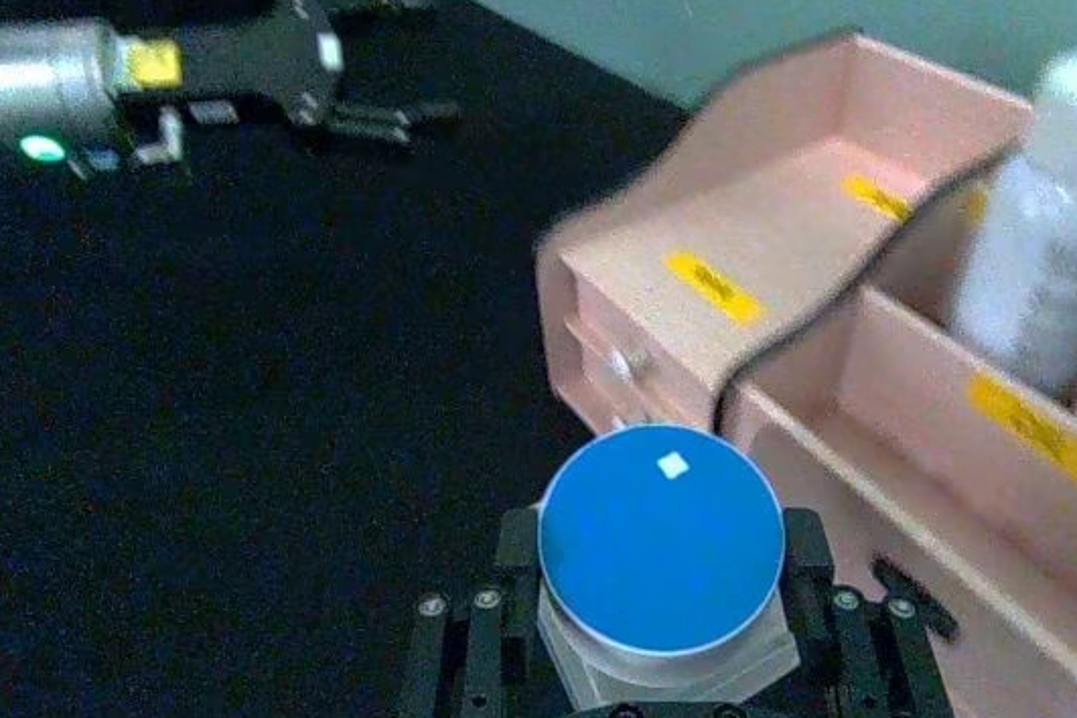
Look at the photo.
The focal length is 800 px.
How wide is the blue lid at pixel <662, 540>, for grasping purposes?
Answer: 45 mm
